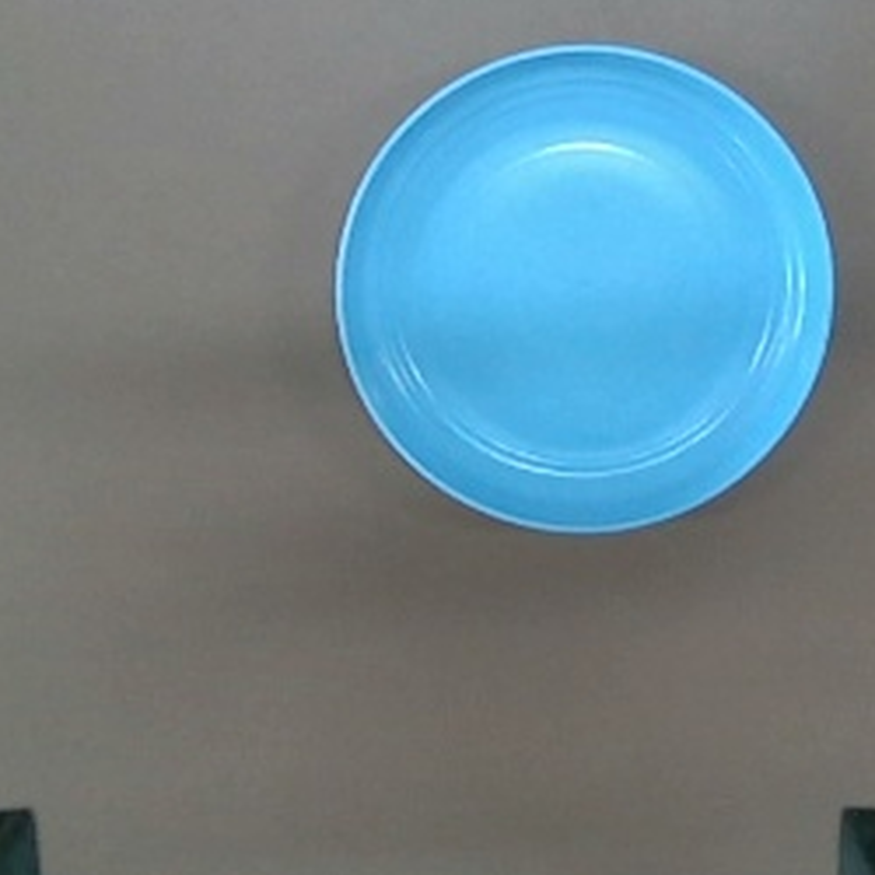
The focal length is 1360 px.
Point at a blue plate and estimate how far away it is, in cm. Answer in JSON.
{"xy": [582, 292], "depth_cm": 55.7}
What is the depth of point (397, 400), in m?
0.55
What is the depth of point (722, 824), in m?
0.61
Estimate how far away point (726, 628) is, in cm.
59.0
